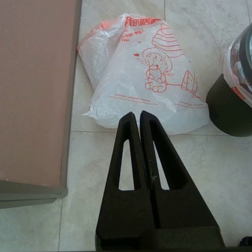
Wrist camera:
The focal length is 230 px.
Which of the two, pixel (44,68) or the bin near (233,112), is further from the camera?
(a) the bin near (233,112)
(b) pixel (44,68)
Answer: (a)
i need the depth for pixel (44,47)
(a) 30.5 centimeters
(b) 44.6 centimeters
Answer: (b)
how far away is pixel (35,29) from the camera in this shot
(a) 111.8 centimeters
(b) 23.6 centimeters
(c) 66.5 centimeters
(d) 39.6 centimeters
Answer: (d)
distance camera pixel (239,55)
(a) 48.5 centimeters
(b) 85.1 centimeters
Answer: (a)
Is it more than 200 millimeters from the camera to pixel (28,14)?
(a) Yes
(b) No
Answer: (a)
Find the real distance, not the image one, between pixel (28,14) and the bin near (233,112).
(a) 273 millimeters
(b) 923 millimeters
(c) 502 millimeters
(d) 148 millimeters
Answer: (c)
